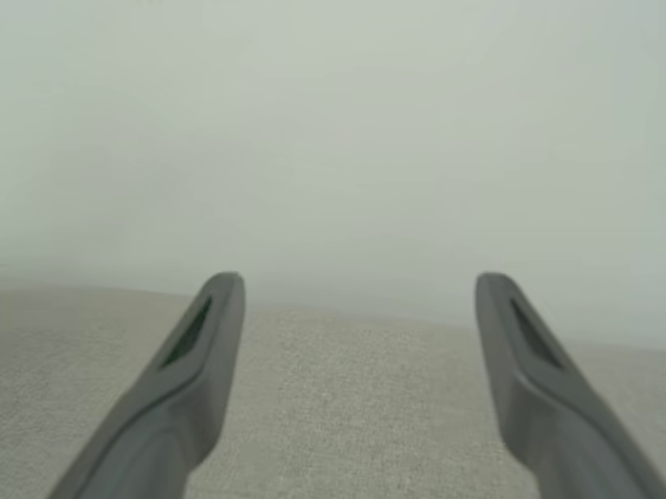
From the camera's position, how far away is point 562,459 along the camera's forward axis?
72mm

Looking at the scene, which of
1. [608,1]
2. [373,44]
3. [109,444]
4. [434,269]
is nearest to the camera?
[109,444]

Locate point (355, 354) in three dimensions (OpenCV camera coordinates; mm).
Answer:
(17, 77, 425)

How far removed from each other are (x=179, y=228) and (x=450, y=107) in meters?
0.350

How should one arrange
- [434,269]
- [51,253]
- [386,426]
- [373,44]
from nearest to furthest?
[386,426] → [373,44] → [434,269] → [51,253]

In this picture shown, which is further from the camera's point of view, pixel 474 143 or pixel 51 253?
pixel 51 253

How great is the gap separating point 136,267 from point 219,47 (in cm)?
30.3

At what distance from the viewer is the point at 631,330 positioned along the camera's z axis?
0.595m

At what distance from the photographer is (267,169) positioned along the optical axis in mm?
638

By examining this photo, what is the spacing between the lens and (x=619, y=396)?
1.212 ft

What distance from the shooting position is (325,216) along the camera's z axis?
2.106 feet

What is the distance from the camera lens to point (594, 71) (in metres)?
0.511

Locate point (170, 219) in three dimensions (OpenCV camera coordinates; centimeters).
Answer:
(-19.4, -3.7, 70.2)

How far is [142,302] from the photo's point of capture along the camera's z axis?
0.530 metres

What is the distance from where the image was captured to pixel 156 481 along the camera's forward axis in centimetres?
7.2

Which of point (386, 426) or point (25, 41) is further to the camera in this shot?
point (25, 41)

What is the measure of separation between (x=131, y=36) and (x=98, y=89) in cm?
7.7

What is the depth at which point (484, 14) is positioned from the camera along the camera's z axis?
0.519 meters

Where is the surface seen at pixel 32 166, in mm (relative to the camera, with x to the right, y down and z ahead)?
(-374, -105, 730)

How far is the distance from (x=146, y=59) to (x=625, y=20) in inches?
18.66

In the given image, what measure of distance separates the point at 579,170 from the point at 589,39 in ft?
0.391

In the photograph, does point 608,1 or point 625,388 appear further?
point 608,1

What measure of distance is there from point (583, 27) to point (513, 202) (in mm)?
171
